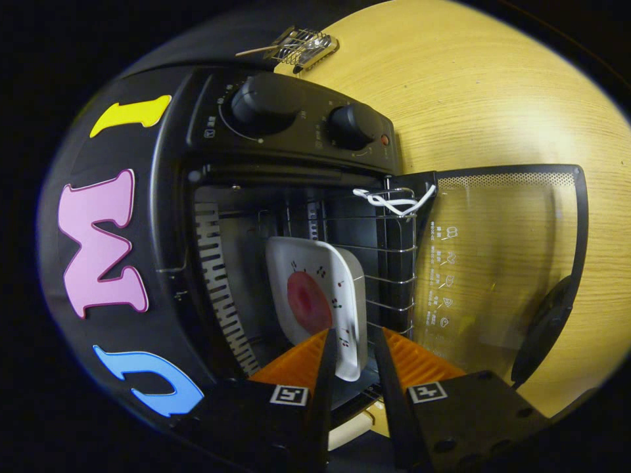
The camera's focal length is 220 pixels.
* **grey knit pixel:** No grey knit visible.
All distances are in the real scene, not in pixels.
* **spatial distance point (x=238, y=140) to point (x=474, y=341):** 0.251 metres.
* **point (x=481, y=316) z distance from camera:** 0.135 metres.
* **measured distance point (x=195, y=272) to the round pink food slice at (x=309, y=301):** 0.137 metres.
